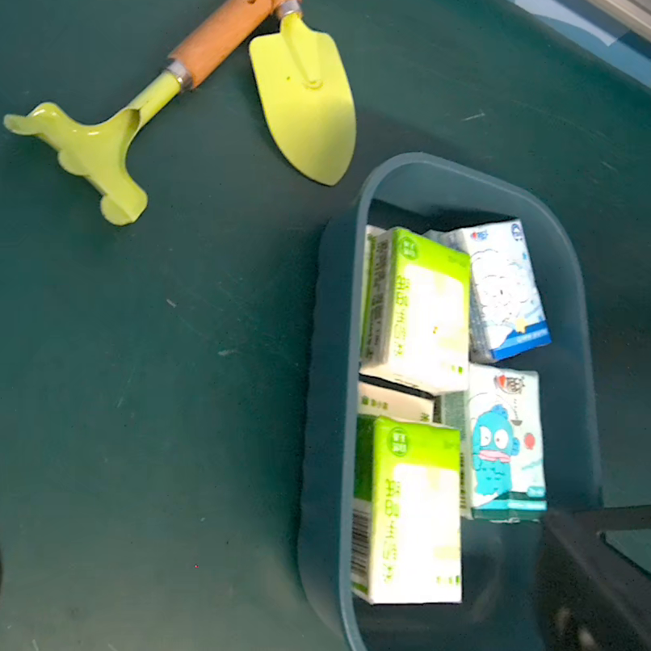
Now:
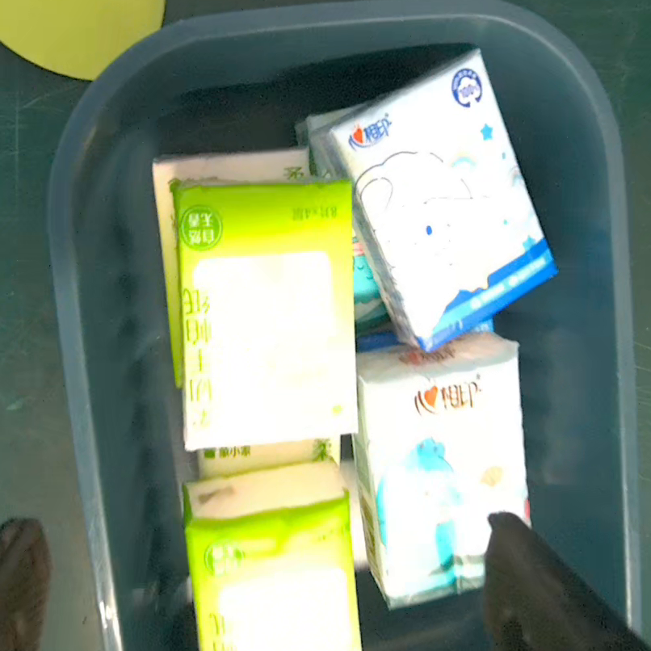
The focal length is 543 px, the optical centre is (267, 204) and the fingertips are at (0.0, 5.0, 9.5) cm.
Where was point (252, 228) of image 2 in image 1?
[431, 257]
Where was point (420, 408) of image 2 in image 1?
[496, 385]
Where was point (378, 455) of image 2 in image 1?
[475, 406]
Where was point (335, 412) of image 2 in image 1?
[458, 371]
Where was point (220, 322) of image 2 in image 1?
[413, 298]
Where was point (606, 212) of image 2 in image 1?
[577, 315]
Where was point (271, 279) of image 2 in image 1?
[434, 287]
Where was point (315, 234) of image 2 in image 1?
[457, 272]
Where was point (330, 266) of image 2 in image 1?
[463, 291]
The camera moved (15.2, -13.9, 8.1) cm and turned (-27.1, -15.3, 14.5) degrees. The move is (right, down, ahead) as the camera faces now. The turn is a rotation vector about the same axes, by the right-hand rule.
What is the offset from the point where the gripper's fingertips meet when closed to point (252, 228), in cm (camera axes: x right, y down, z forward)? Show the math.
Match in image 1: (431, 257)
Lens distortion: small
Corrected for the turn = (431, 257) rotated by (27.1, 15.3, -14.5) degrees = (608, -98)
Parallax in x = 608 - 252 = 356 px
Pixels from centre = 608 - 267 = 341 px
Depth = (focal length × move right - pixels from centre × move ahead) / parallax = (543 × 15.2 - 341 × 8.1) / 356 = (8253.6 - 2762.1) / 356 = 5491.5 / 356 = 15.4 cm
Right of the camera = (x - centre x) × depth / focal length = (252 - 267) × 15.4 / 543 = -0.4 cm
Down from the camera = (y - centre y) × depth / focal length = (228 - 204) × 15.4 / 543 = 0.7 cm
From the fingertips = (right, down, depth) - fingertips = (-0.4, 0.7, 15.4) - (0.0, 5.0, 9.5) = (-0.4, -4.3, 5.9) cm
If I closed now, would that point be between the fingertips? no
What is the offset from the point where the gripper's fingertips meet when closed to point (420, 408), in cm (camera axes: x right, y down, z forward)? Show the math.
Match in image 1: (496, 385)
Lens distortion: small
Corrected for the turn = (496, 385) rotated by (27.1, 15.3, -14.5) degrees = (699, 37)
Parallax in y = 37 - 408 = -371 px
Pixels from centre = 37 - 204 = -167 px
Depth = (focal length × move down - pixels from centre × move ahead) / parallax = (543 × (-13.9) - (-167) × 8.1) / (-371) = (-7547.7 - (-1352.7)) / (-371) = -6195 / (-371) = 16.7 cm
Right of the camera ≈ 4.7 cm
Down from the camera ≈ 5.8 cm
From the fingertips = (right, down, depth) - fingertips = (4.7, 5.8, 16.7) - (0.0, 5.0, 9.5) = (4.7, 0.8, 7.2) cm
If I closed now, would that point be between the fingertips? no
